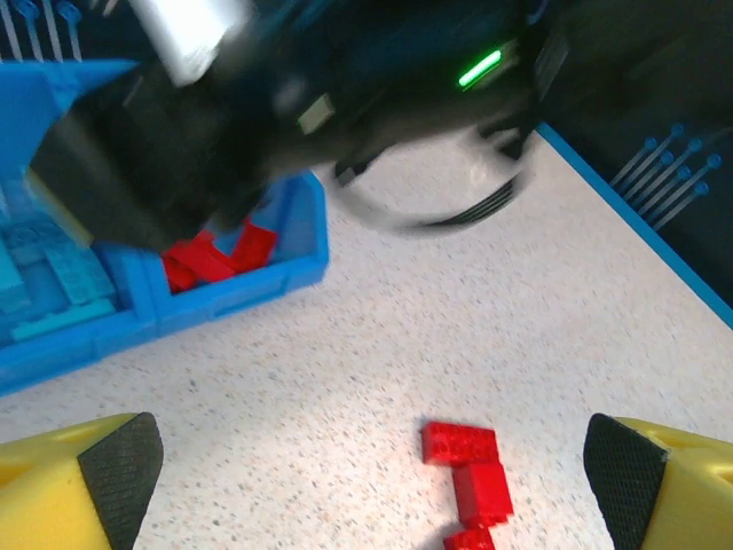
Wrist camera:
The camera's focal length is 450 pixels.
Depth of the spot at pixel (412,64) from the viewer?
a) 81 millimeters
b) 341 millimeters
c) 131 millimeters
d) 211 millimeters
c
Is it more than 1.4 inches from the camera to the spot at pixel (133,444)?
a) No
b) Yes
b
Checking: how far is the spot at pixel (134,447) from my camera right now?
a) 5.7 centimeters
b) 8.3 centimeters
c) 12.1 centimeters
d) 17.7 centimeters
b
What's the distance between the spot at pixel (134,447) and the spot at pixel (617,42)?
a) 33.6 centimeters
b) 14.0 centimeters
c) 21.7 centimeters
b
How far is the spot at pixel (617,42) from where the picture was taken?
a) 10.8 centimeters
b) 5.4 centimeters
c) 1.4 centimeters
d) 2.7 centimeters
a
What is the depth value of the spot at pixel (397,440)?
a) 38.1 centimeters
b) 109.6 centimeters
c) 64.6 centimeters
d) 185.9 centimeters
a
